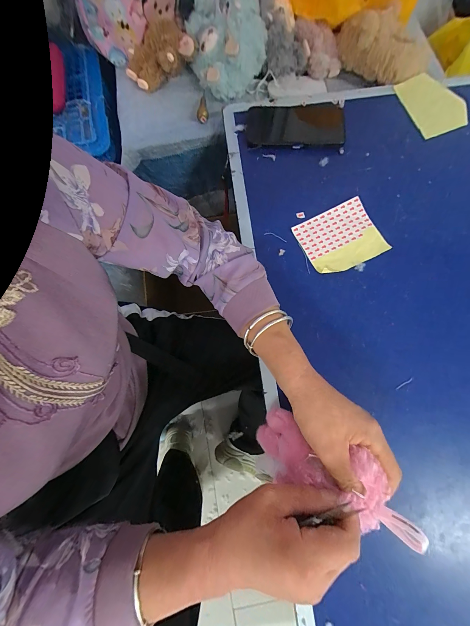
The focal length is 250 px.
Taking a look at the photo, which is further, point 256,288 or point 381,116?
point 381,116

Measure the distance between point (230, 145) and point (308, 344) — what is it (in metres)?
0.35

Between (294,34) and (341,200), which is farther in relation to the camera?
(294,34)

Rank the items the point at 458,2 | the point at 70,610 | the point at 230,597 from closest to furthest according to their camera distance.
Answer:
the point at 70,610, the point at 230,597, the point at 458,2

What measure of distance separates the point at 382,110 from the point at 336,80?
0.361ft

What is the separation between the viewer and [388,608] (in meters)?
0.28

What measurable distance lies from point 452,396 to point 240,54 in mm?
627

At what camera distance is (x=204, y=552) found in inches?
8.28

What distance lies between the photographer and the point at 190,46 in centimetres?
43.2

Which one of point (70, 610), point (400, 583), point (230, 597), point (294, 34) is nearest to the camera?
point (70, 610)

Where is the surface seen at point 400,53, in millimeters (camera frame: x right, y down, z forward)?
(284, -444, 420)

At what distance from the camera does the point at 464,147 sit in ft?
1.41

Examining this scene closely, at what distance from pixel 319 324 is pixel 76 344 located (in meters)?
0.30

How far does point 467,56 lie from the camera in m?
0.62

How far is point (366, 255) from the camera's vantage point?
1.215 feet

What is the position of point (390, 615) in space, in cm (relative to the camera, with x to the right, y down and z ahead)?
(17.4, 33.9, 27.5)

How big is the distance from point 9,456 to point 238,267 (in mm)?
289

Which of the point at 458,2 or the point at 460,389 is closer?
the point at 460,389

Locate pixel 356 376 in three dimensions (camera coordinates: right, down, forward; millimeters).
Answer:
(166, 87, 336)

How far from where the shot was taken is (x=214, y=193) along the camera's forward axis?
1.946ft

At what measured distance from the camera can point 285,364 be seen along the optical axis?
0.26 m

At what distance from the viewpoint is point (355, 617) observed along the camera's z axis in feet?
0.90

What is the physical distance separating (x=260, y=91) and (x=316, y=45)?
0.363 ft
